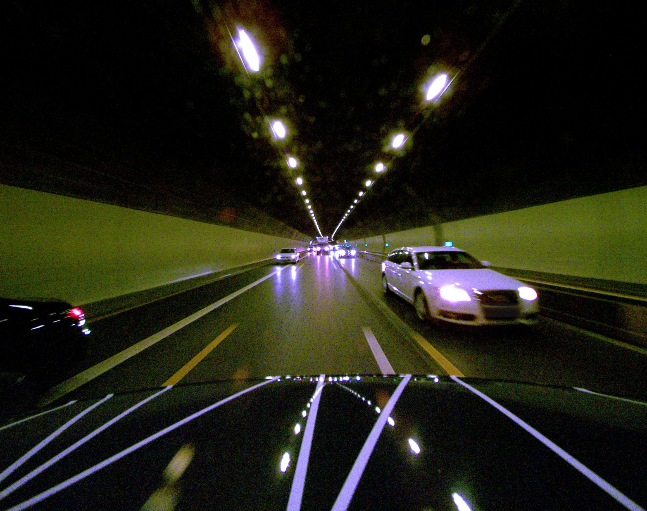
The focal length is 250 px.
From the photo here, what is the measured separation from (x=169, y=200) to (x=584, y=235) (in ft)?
53.6

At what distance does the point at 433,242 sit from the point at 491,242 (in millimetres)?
8158

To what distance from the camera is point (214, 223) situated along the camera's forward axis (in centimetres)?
1558

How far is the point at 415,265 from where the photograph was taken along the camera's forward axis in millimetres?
8360

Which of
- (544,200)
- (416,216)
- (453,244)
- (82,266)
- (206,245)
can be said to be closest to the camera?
(82,266)

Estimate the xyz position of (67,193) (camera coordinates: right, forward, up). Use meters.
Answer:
(-6.70, 6.62, 1.64)

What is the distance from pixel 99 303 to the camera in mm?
7846

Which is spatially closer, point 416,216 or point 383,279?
point 383,279

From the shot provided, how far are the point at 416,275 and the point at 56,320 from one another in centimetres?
634

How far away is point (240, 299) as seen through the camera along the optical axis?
331 inches

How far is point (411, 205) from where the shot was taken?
935 inches

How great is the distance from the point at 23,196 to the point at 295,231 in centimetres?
4518

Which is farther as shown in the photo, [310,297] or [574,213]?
[574,213]

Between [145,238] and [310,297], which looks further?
[145,238]

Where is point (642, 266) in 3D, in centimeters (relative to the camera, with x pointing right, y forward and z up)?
(973, 777, -33)

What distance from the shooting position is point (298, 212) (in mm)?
36762

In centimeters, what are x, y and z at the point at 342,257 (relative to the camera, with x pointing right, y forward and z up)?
(235, 3164, -25)

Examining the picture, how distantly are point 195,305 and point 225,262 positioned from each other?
1046cm

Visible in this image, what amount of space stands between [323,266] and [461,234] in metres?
10.3

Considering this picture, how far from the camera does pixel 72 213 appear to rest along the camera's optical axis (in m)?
6.96

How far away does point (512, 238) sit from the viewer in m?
13.2

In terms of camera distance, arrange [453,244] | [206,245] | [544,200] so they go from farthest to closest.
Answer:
1. [453,244]
2. [206,245]
3. [544,200]

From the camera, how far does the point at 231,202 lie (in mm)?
15980
